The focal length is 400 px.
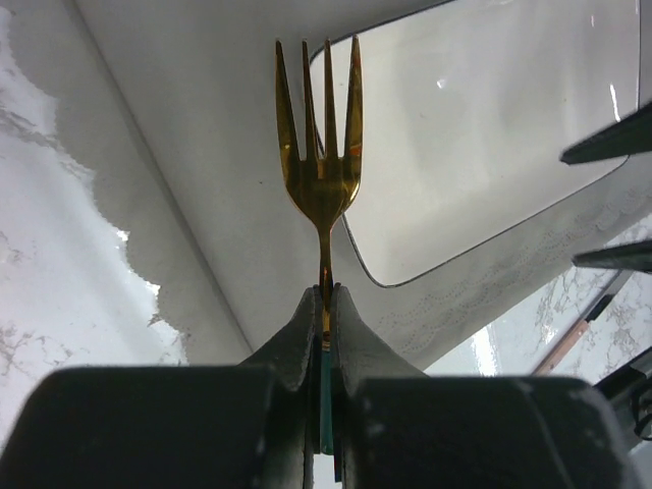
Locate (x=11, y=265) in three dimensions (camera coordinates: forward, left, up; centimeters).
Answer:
(21.2, 17.2, -1.1)

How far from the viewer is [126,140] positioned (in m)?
0.212

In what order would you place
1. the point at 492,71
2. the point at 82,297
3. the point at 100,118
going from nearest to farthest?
1. the point at 100,118
2. the point at 82,297
3. the point at 492,71

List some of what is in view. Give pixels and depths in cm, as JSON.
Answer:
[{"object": "gold fork", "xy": [322, 191], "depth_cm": 12.9}]

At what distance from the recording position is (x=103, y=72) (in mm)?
199

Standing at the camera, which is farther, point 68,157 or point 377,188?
point 377,188

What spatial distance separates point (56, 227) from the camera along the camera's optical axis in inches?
8.44

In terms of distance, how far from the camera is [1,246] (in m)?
0.208

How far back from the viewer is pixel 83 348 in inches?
9.38

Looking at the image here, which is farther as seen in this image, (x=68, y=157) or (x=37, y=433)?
(x=68, y=157)

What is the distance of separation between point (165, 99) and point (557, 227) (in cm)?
31.9

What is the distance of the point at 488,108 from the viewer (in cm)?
27.4

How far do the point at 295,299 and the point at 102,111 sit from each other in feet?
0.513

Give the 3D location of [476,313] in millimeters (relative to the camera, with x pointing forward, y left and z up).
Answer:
(335, -121, -57)

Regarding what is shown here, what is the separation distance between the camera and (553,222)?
1.116ft

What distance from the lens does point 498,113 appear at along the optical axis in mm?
279

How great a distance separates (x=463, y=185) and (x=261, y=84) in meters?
0.154

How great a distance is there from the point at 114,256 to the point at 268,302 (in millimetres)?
96
